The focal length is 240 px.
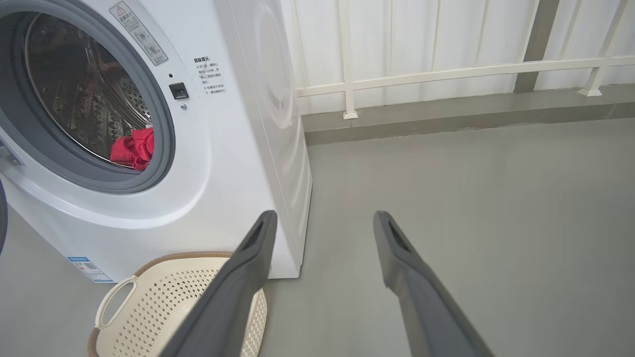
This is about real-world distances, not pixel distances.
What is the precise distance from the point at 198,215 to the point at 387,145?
0.97m

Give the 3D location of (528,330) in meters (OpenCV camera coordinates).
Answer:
(0.420, 0.261, 0.463)

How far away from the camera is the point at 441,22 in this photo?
1088 millimetres

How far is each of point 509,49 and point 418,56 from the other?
0.42 meters

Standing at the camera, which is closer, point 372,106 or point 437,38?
point 437,38

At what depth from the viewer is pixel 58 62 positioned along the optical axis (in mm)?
590

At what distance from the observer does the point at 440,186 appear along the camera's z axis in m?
0.88

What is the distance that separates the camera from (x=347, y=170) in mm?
1068

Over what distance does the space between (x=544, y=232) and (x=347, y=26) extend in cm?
110.5

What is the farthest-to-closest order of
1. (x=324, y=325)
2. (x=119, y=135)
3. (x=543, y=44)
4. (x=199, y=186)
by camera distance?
(x=543, y=44) → (x=119, y=135) → (x=324, y=325) → (x=199, y=186)

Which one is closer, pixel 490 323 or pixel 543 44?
pixel 490 323

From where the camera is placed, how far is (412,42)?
116.5cm

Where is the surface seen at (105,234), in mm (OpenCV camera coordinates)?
(-504, 83, 561)

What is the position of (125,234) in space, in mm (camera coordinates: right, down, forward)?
(-448, 81, 555)

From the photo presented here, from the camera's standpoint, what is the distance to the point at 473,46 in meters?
1.13

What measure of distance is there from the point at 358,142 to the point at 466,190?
61.0 cm

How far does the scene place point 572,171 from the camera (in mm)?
818

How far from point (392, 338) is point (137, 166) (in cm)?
66.4

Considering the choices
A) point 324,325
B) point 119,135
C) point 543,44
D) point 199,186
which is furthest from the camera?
point 543,44

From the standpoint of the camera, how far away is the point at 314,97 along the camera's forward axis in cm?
141.5

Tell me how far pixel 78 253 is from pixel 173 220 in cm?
35.1

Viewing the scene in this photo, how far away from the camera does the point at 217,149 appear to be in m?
0.41

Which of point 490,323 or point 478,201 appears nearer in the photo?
point 490,323
